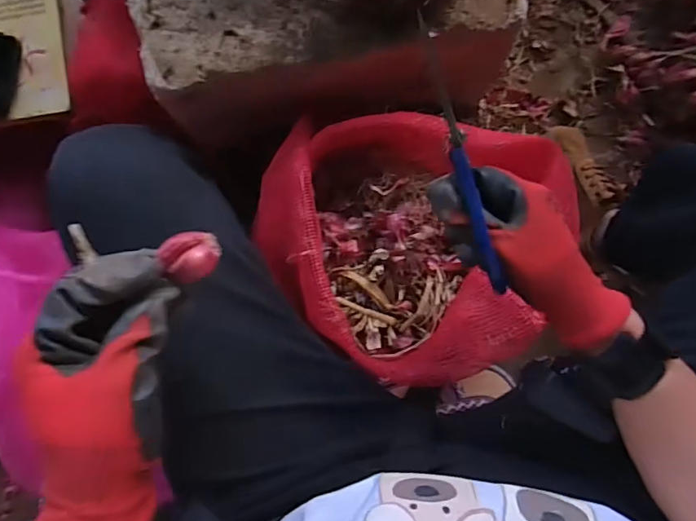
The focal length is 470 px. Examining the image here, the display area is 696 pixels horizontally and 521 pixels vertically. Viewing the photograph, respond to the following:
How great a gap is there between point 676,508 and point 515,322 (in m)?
0.18

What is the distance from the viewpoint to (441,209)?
33.0 cm

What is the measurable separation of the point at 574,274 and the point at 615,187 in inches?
20.43

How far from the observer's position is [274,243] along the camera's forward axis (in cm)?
55.7

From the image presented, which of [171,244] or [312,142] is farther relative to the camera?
[312,142]

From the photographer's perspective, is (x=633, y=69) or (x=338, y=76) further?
(x=633, y=69)

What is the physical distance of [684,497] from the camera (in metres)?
0.33

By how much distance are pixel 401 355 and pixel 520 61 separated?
649mm

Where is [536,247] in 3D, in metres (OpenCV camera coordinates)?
(0.130, -0.009, 0.330)

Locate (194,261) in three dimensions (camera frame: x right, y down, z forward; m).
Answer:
(-0.088, 0.000, 0.269)

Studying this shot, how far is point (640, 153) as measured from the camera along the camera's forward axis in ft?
2.92

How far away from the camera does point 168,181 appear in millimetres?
360

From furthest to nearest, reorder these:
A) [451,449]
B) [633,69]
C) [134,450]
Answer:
[633,69]
[451,449]
[134,450]

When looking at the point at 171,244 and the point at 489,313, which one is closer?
the point at 171,244

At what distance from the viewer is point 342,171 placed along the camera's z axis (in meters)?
0.60

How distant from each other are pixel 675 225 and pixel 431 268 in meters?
0.28

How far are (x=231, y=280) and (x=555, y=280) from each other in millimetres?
241

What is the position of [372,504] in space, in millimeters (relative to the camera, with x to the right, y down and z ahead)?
(14, 149, 299)

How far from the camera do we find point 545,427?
16.92 inches

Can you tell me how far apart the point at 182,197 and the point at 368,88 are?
28.2 centimetres

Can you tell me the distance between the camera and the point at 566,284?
327 mm

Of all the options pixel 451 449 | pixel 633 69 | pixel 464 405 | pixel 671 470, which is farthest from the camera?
pixel 633 69

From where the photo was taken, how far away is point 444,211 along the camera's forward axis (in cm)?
32.9
